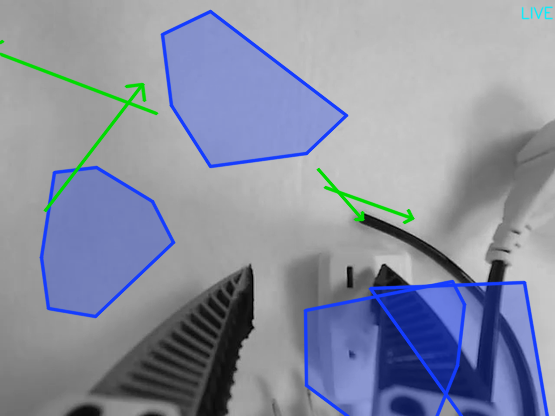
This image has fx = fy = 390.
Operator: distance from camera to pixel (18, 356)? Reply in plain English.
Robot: The z-distance from the camera to pixel (18, 356) is 15.2 centimetres.
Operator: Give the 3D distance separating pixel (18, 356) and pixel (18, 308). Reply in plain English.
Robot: Going straight from pixel (18, 356) to pixel (18, 308) covers 1.9 centimetres.
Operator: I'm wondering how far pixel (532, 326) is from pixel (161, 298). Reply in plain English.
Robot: The direct distance between pixel (161, 298) and pixel (532, 326) works out to 13.7 centimetres.
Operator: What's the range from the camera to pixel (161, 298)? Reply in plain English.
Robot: Pixel (161, 298) sits 15.1 centimetres from the camera.
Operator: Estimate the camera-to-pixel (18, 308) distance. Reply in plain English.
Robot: The range from the camera to pixel (18, 308) is 15.1 centimetres.
